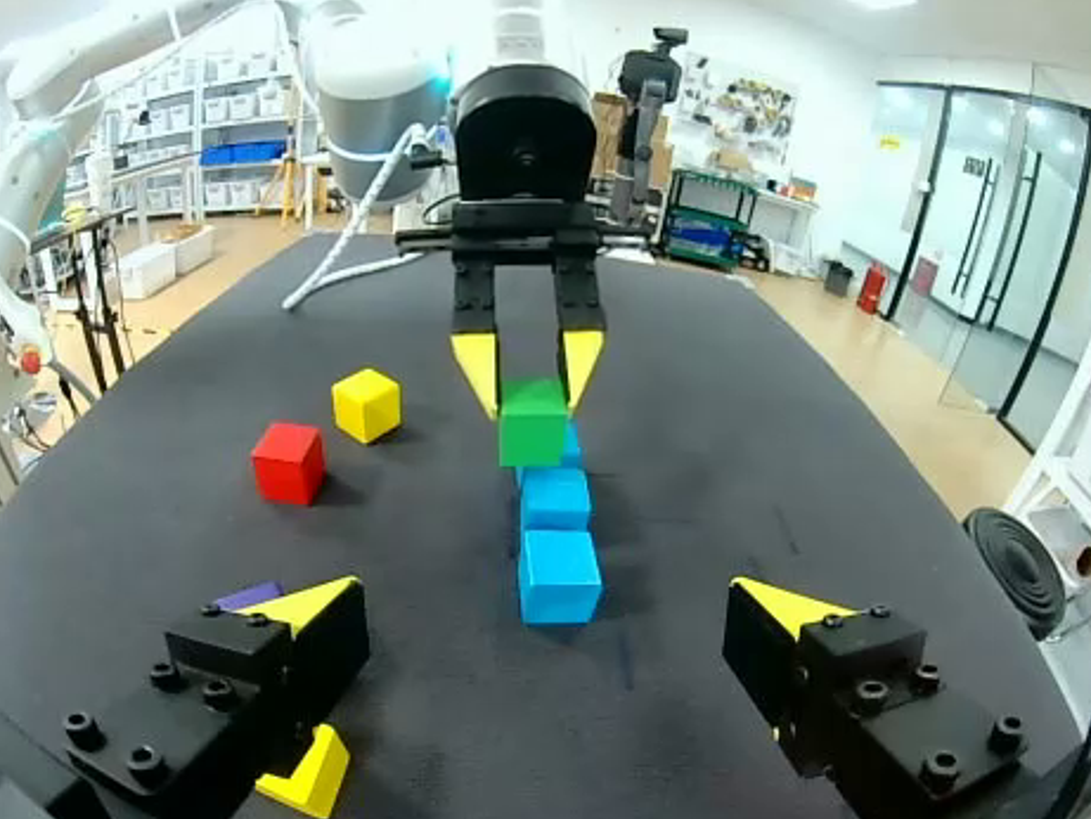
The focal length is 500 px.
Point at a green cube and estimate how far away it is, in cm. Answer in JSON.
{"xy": [536, 415], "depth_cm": 21.6}
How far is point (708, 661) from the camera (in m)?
0.196
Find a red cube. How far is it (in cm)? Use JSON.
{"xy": [289, 453], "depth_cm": 22.2}
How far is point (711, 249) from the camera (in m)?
3.893
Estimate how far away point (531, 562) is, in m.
0.196
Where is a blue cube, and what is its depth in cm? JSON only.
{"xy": [557, 564], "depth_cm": 19.7}
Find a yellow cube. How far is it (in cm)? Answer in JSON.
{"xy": [368, 398], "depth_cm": 27.3}
